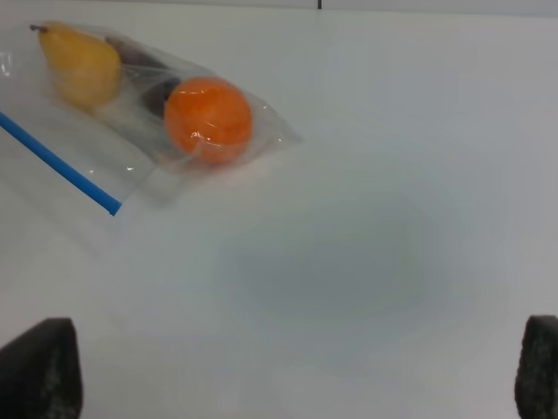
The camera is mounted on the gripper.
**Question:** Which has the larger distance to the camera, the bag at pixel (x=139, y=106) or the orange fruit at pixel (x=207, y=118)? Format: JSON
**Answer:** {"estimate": "bag"}

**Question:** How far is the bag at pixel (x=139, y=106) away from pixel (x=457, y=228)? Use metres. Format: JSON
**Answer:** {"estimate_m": 0.325}

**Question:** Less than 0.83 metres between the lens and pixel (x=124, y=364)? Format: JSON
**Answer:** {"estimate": true}

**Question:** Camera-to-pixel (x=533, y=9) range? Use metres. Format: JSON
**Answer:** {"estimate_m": 0.627}

